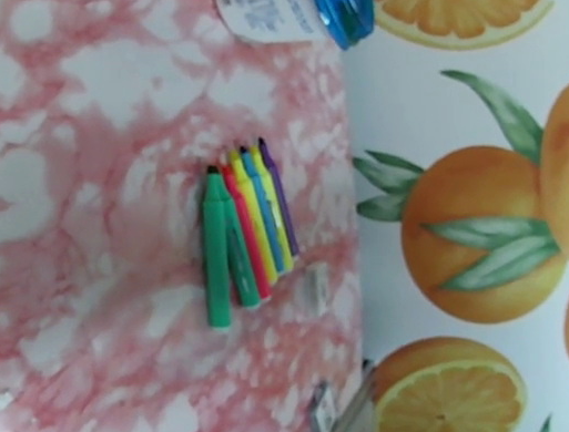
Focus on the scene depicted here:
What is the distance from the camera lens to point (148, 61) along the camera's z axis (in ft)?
0.94

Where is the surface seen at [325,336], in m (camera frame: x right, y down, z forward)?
(0.051, 0.143, 0.556)

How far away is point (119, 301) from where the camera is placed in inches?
10.36

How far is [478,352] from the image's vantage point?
679mm

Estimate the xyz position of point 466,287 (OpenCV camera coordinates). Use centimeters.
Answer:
(27.9, 10.3, 67.2)

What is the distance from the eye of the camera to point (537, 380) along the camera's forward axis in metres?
0.64

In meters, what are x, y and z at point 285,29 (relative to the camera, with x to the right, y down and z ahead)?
(0.003, -0.148, 0.353)

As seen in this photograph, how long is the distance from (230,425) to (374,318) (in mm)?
425

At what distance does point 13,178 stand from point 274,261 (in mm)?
246

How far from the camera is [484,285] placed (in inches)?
25.91

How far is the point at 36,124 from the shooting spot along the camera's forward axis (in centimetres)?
21.1

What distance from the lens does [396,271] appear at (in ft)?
2.35

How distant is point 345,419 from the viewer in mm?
625

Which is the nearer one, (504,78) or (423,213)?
(504,78)

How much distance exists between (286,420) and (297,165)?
26.6 cm

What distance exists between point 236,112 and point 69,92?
0.17 metres

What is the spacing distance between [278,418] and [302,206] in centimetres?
21.9

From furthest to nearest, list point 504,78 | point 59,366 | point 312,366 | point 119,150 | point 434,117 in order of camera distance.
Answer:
1. point 434,117
2. point 504,78
3. point 312,366
4. point 119,150
5. point 59,366

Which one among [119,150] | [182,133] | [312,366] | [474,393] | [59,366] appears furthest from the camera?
[474,393]

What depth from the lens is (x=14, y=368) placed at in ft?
0.64

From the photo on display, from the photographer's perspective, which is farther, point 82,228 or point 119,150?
point 119,150

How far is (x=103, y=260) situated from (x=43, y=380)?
0.253ft

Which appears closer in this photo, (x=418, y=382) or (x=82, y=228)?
(x=82, y=228)
